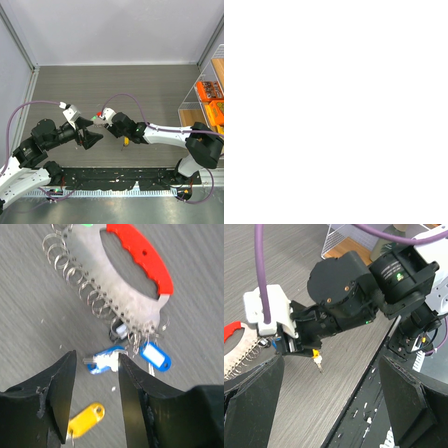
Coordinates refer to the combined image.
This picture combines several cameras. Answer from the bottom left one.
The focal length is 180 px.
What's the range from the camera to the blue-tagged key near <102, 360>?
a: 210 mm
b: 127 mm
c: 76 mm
a
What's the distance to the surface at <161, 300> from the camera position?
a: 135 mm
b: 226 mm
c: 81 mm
b
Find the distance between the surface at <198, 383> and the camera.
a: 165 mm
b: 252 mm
b
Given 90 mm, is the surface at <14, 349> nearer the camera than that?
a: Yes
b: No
b
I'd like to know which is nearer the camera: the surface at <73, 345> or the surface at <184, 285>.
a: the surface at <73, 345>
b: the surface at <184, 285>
a
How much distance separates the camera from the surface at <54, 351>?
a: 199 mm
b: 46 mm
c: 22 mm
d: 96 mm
a
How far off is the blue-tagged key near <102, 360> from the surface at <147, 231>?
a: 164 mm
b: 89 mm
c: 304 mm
a
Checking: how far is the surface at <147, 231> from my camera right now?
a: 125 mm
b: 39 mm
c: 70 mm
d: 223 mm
d
